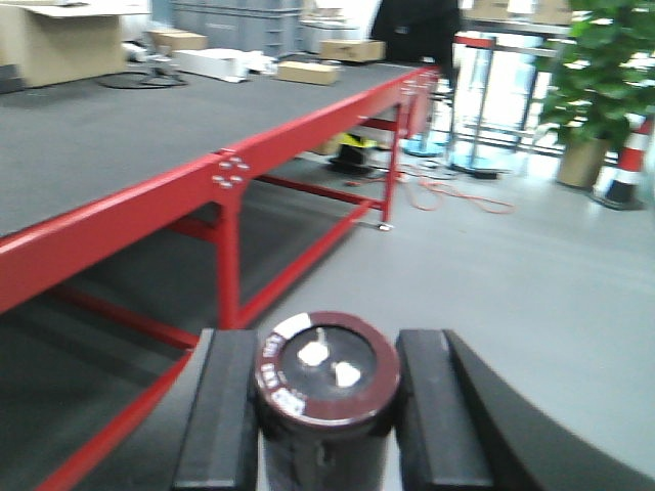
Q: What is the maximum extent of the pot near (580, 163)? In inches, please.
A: 11.5 in
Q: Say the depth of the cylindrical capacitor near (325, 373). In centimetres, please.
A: 10.2 cm
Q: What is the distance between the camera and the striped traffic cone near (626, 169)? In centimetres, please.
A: 276.0 cm
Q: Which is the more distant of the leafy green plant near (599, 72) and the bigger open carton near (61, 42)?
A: The leafy green plant
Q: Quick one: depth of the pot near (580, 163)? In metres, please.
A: 2.967 m
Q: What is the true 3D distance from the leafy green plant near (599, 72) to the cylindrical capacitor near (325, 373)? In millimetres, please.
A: 3146 mm
